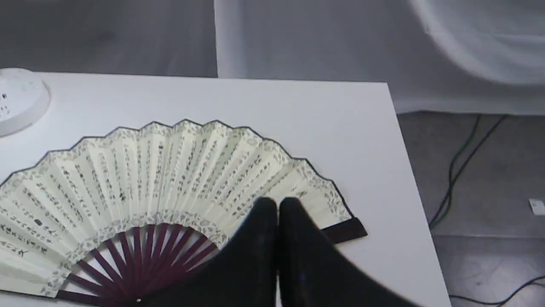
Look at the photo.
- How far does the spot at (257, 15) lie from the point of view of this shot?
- Seen from the camera, the spot at (257, 15) lies at a depth of 147.9 centimetres.
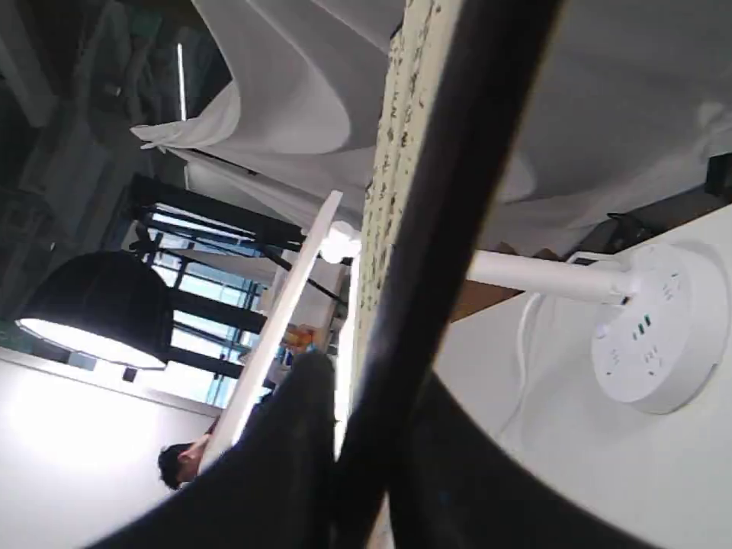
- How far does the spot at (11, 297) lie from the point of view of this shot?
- Seen from the camera, the spot at (11, 297) lies at a depth of 527.7 centimetres.
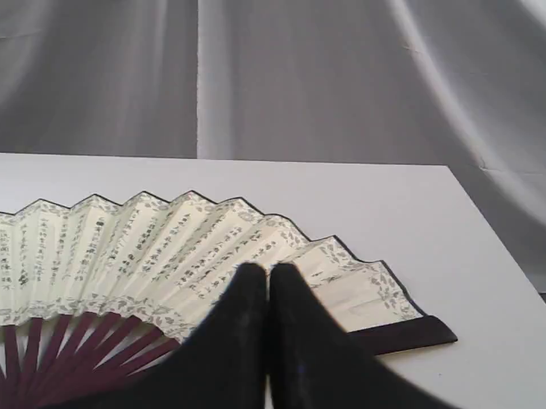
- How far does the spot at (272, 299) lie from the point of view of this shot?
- Seen from the camera, the spot at (272, 299) lies at a depth of 9.7 centimetres.
